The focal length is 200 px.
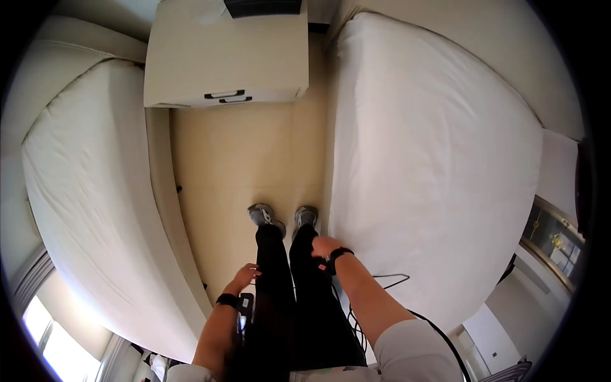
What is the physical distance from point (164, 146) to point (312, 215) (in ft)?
2.571

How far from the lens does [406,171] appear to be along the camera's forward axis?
1.487 ft

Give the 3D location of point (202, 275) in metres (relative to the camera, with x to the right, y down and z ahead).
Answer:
(-0.655, 0.626, 1.206)

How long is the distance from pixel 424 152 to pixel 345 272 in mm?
374

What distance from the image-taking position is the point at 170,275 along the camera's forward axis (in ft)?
2.246

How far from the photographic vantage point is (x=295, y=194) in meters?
1.031

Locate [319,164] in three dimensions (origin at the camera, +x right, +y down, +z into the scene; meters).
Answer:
(0.138, -0.124, 1.000)

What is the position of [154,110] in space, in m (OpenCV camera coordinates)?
(-0.588, -0.333, 0.627)

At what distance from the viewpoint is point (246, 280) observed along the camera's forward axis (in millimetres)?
507

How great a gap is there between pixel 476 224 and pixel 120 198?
4.527ft

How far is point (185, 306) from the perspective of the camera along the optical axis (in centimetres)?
71.2

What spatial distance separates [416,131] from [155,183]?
95.9 cm

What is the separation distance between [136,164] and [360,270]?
80.6 cm

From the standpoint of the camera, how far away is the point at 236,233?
1092mm

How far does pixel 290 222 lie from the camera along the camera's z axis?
105.1 centimetres

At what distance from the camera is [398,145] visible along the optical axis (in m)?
0.431

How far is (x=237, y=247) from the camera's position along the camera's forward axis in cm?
109.9
